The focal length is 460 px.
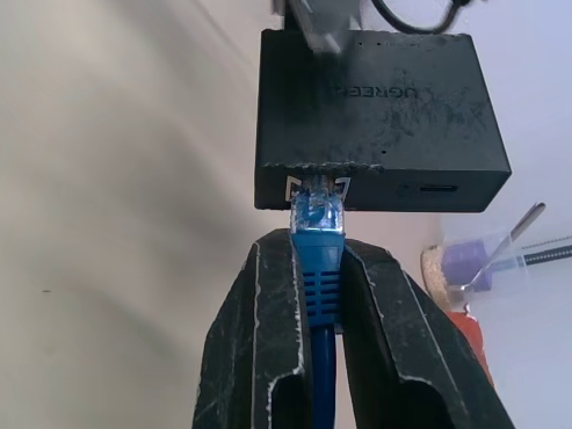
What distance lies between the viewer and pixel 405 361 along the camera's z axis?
0.203 feet

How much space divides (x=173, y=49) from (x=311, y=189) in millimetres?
211

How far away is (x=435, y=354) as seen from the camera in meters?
0.064

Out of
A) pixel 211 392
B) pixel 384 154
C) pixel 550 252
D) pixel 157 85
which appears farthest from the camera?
pixel 550 252

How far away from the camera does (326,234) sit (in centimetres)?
10.1

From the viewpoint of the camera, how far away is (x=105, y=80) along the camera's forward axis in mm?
220

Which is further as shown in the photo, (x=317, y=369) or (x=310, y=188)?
(x=310, y=188)

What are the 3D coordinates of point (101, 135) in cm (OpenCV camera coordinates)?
(-8.4, -3.6, 20.7)

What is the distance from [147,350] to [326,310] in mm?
128

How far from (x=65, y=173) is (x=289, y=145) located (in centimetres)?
11.8

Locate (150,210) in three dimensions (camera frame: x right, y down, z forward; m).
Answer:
(-0.065, -0.002, 0.217)

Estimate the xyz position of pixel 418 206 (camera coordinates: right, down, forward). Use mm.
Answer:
(35, -2, 121)

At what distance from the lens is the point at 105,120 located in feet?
0.693

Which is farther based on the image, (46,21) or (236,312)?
(46,21)

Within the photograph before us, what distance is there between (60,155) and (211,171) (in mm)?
99

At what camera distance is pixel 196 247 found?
237 mm

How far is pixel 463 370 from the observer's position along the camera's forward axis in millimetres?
62

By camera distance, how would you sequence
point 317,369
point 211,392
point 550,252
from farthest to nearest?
1. point 550,252
2. point 317,369
3. point 211,392

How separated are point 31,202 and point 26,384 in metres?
0.064

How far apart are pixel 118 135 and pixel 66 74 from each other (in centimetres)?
3.5

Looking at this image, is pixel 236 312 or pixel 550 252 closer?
pixel 236 312

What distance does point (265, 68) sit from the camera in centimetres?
11.9

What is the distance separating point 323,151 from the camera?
4.19 inches
